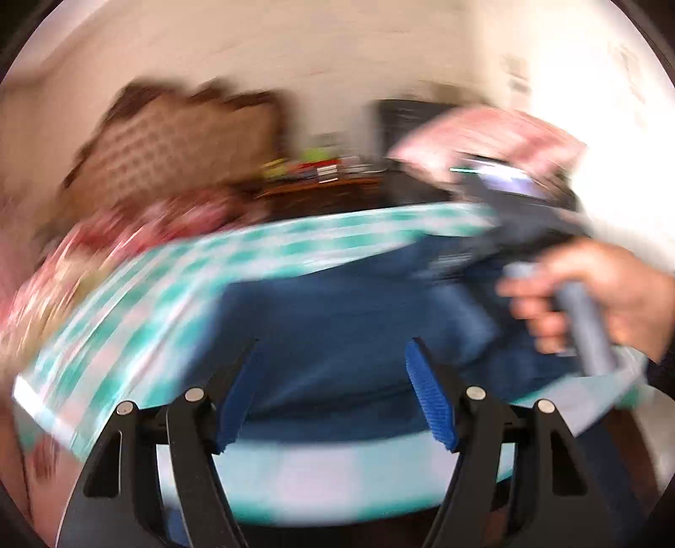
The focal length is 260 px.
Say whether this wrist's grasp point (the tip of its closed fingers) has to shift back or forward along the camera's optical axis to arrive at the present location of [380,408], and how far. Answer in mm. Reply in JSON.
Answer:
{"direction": "forward", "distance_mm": 56}

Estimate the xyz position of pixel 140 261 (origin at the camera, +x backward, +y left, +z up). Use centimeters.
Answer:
(-57.8, 55.2, 4.6)

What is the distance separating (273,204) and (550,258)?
3.884 ft

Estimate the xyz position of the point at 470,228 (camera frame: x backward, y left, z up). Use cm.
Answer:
(-48.6, -27.7, 10.4)

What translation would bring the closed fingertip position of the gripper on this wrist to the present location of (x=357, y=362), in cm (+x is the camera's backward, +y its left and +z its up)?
(-10.1, -1.9, -4.4)

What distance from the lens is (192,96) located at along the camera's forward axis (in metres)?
1.13

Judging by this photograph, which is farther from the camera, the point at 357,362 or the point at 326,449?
the point at 357,362

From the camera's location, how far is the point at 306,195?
3.861 feet

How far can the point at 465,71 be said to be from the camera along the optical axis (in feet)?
3.95

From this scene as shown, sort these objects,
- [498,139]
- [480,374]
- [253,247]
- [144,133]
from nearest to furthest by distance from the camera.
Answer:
[480,374], [253,247], [498,139], [144,133]

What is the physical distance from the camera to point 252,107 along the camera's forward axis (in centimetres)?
123.1

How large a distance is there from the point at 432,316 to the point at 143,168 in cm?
195.1

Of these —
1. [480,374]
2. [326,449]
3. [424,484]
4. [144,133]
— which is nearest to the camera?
[424,484]

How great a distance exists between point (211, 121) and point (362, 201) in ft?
3.46

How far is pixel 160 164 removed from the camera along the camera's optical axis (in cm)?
132.0

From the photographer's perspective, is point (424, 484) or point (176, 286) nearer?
point (424, 484)

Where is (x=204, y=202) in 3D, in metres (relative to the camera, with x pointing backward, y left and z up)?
(-1.157, 0.670, 0.379)

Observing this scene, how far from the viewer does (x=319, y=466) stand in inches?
6.06

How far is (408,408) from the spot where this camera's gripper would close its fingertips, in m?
0.10

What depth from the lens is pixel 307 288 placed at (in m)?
0.34

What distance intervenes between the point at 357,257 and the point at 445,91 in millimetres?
1379

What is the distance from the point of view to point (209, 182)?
1.43m

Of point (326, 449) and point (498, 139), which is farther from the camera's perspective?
point (498, 139)

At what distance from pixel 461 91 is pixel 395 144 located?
0.59m

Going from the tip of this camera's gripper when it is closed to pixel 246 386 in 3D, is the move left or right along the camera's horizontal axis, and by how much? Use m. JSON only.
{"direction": "left", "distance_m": 0.034}

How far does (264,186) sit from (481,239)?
1.27 metres

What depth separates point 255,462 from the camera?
0.516ft
